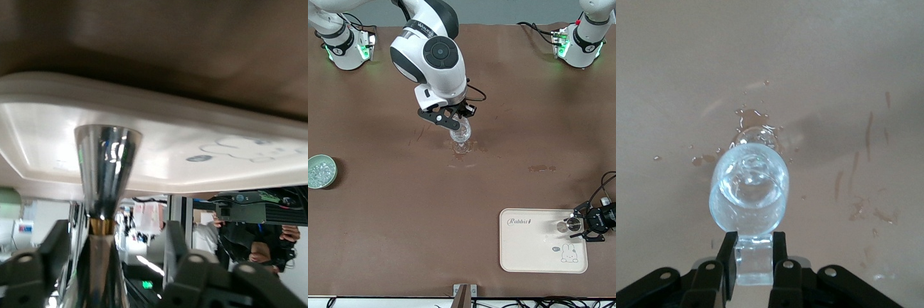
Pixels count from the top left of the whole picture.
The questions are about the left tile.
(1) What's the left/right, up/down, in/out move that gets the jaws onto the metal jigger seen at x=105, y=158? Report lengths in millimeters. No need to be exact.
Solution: 3 left; 57 up; 30 back
